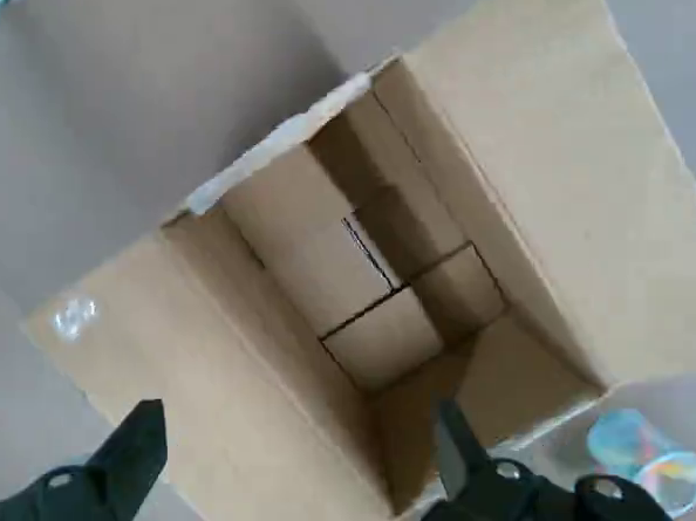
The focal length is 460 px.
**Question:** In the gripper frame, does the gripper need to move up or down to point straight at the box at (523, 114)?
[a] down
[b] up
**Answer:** [b] up

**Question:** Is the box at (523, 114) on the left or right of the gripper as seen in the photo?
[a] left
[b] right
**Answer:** [b] right

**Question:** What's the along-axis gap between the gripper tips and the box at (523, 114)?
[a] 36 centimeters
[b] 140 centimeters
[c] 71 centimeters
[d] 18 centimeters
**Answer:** [d] 18 centimeters

